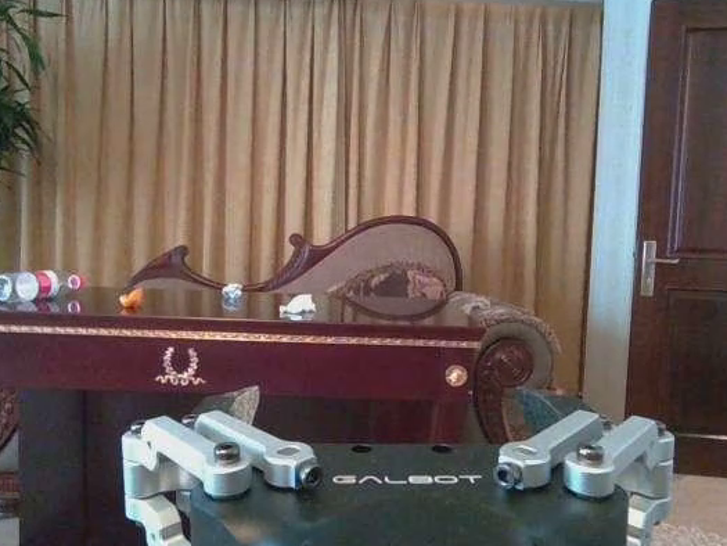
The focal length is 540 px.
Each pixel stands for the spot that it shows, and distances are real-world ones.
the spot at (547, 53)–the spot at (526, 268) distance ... 4.2ft
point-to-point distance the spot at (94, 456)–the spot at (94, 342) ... 2.0ft
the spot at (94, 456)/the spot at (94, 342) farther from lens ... the spot at (94, 456)
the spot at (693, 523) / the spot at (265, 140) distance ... 8.8ft
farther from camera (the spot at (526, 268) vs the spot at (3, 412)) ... the spot at (526, 268)
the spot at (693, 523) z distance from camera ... 6.3ft
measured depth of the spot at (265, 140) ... 10.3ft
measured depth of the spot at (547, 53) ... 10.5ft
